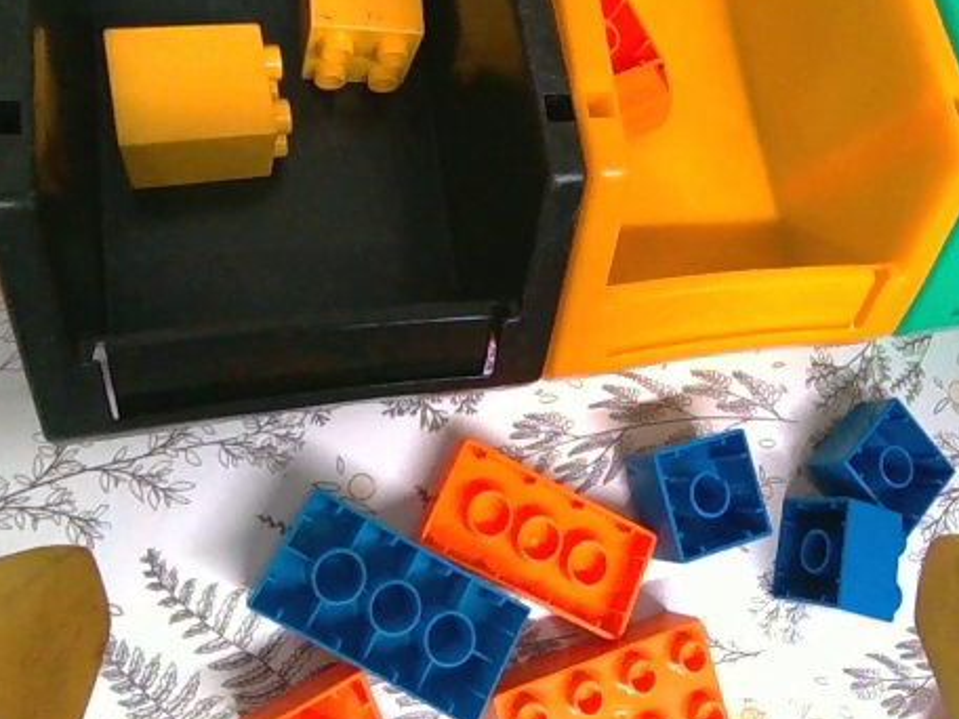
For a straight-on approach to the long blue brick, what lateral and vertical repositioning does the gripper need first? Tell me briefly.
Answer:
1.2 inches left and 3.6 inches down should do it.
Range to the long blue brick? Tell me briefly.
Answer:
Roughly 8.1 inches.
The red-orange block — how far ahead of the fingertips along the approach axis? Tell me briefly.
Answer:
4.2 inches.
How far across, left or right, is the red-orange block from the jaws? Tell me briefly.
Answer:
About 0.4 inches right.
